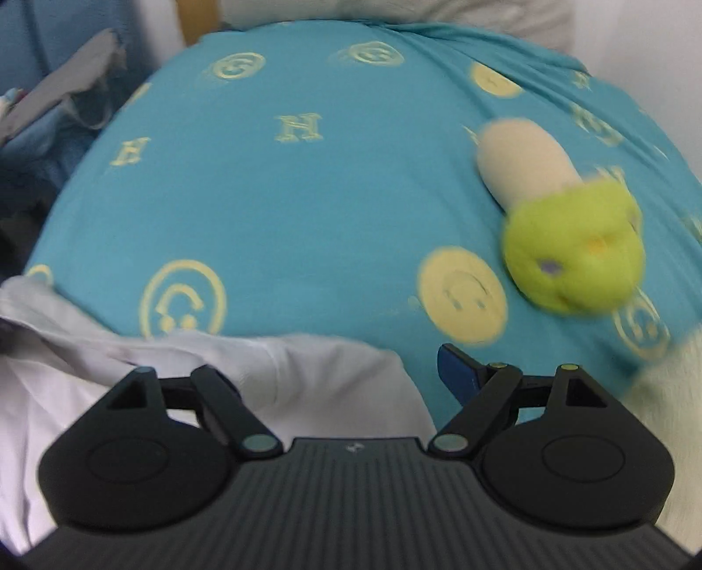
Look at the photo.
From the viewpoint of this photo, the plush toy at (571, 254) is 18.0 cm away.
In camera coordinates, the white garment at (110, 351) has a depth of 16.4 cm.
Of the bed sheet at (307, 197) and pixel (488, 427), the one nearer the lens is pixel (488, 427).
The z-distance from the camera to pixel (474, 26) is 41.1 cm.
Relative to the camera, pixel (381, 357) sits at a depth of 15.6 cm.
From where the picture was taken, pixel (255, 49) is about 40.7 cm away.
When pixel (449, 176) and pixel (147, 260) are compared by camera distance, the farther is pixel (449, 176).
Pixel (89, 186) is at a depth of 26.7 cm.
